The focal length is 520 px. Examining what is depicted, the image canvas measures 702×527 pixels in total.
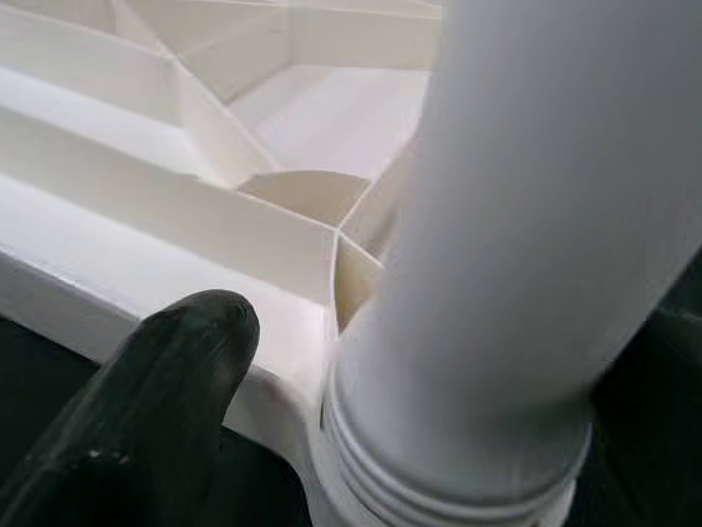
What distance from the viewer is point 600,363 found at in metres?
0.07

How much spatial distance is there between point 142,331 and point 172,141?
141 millimetres

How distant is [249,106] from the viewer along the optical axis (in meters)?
0.23

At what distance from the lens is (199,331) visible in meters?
0.07

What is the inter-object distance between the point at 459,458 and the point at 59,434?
0.05m

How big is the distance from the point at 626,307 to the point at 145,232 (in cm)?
13.8

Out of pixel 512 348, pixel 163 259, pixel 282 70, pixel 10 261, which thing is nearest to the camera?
pixel 512 348

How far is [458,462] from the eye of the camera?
7.2 cm

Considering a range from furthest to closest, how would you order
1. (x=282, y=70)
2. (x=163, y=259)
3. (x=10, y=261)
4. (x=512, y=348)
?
(x=282, y=70), (x=163, y=259), (x=10, y=261), (x=512, y=348)

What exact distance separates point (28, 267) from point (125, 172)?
0.158 feet

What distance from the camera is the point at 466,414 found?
0.07 meters

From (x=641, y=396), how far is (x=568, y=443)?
1.3 centimetres

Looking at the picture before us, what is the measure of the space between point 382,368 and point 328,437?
2.0cm

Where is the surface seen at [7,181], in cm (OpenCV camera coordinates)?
(-11.3, -2.7, 16.9)

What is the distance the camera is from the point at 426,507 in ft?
0.24

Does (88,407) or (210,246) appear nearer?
(88,407)

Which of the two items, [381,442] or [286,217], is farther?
[286,217]

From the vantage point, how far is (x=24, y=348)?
0.431 ft

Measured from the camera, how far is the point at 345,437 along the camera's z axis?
0.259 ft

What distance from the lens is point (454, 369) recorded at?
2.55 inches

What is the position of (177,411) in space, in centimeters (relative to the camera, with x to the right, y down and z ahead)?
(-2.1, 1.8, 6.3)

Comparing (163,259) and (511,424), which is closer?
(511,424)

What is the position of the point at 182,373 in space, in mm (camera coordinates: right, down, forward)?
(-21, 14, 66)
